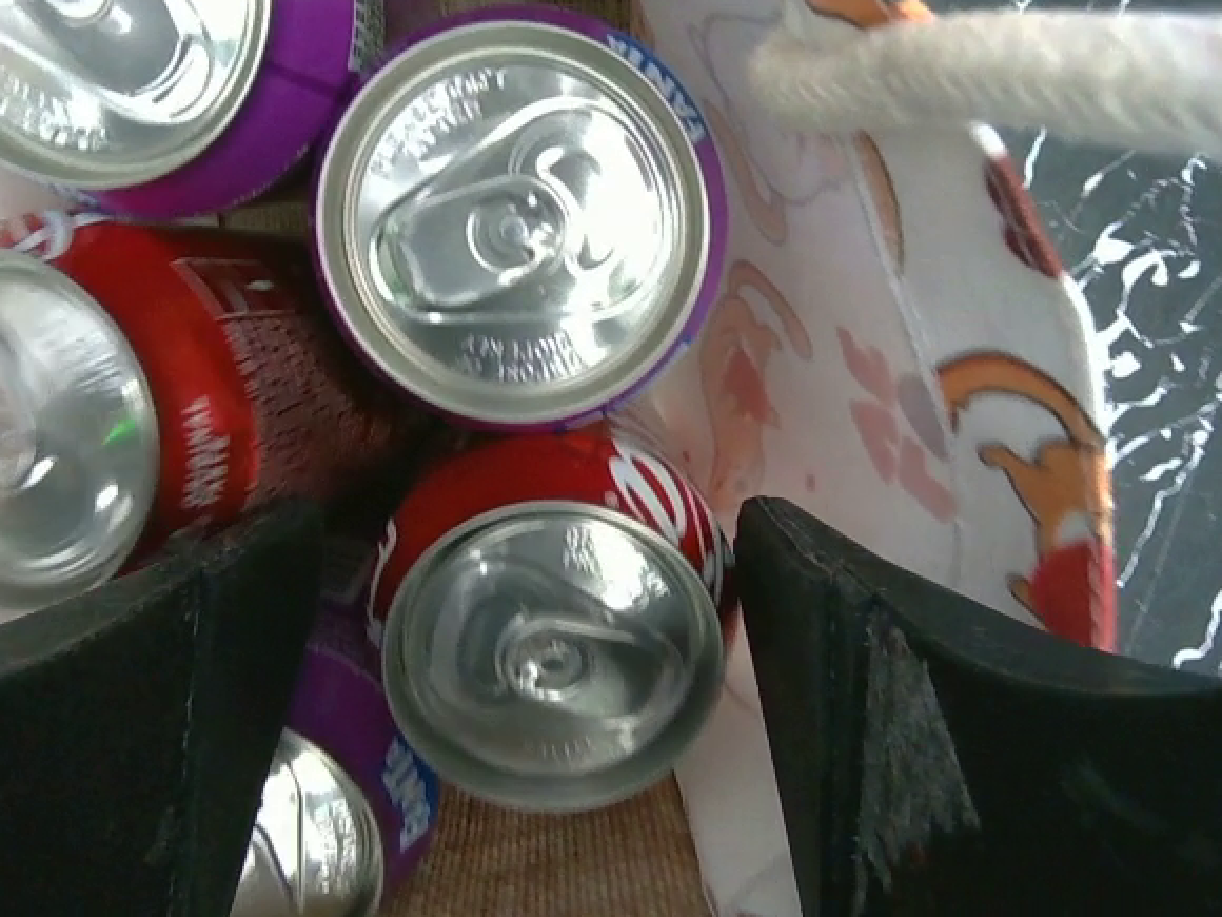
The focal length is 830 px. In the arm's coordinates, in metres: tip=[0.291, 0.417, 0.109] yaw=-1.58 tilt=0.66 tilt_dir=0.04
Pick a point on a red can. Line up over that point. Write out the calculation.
Red can: pixel (553, 644)
Where the gripper would land: (529, 512)
Error right in the picture ≈ 0.005 m
Error up in the picture ≈ -0.013 m
Picture right, in the arm's axes = (cos(yaw), sin(yaw)) = (cos(-1.58), sin(-1.58)) = (-0.009, -1.000)
Picture up, in the arm's axes = (-sin(yaw), cos(yaw)) = (1.000, -0.009)
Move = error right × picture right + error up × picture up = 0.005 × (-0.009, -1.000) + (-0.013) × (1.000, -0.009) = (-0.013, -0.005) m
Target = tip + move = (0.291, 0.417) + (-0.013, -0.005) = (0.278, 0.412) m
Distance to move = √((-0.013)² + (-0.005)²) = 0.014 m
Lined up already (within 0.02 m)? 0.014 < 0.02, so yes
